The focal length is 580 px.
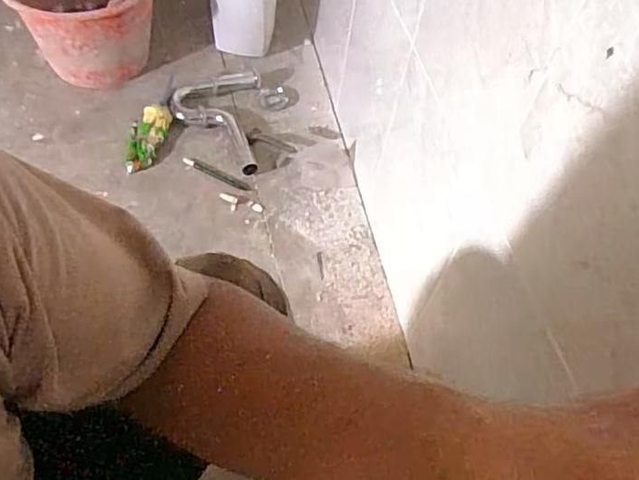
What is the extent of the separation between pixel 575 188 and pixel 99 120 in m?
1.00

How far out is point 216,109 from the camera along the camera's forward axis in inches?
42.71

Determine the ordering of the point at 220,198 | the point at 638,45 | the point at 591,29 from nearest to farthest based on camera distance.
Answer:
1. the point at 638,45
2. the point at 591,29
3. the point at 220,198

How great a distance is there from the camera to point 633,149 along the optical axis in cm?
39.9

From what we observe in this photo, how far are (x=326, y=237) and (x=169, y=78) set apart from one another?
1.576 feet

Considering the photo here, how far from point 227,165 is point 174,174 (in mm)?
99

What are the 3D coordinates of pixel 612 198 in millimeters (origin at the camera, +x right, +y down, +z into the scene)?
(206, -29, 420)

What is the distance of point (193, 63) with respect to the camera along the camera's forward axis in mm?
1202

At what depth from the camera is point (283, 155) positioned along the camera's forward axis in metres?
1.05

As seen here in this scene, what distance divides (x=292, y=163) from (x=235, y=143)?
0.374ft

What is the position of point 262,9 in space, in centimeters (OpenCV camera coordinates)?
(-15.7, -63.6, 159.8)

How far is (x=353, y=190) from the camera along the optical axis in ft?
3.42

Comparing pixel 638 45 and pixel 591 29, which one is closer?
pixel 638 45

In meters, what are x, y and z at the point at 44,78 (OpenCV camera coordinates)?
(-0.571, -0.336, 1.179)

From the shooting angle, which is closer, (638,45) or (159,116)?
(638,45)

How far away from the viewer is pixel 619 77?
1.330 feet

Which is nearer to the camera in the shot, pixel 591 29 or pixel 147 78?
pixel 591 29

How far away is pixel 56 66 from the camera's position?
1.13 metres

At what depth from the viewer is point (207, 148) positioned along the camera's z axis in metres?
1.07

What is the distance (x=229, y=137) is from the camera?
107.4cm

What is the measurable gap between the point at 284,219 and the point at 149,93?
0.42 metres

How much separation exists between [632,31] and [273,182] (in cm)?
71.9

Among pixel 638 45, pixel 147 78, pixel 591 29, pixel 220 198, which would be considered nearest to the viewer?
pixel 638 45
